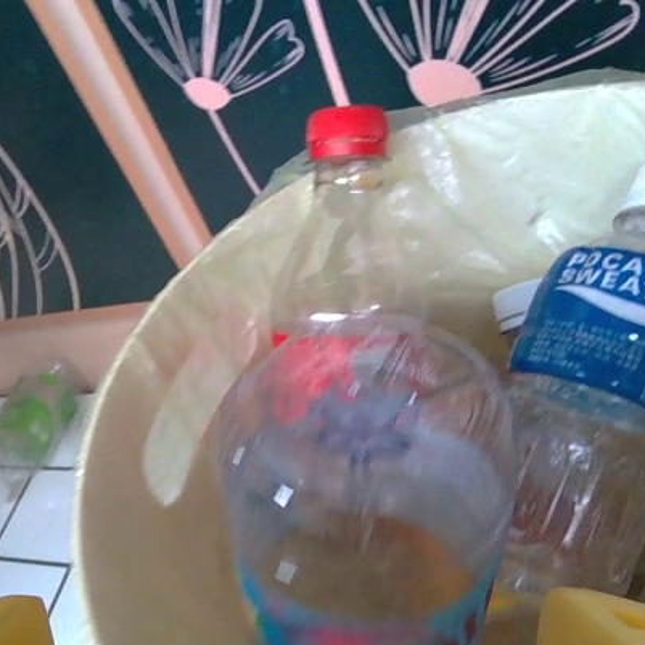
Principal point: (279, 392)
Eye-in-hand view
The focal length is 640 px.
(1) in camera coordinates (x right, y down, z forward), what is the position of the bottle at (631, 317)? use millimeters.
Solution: (109, -23, 196)
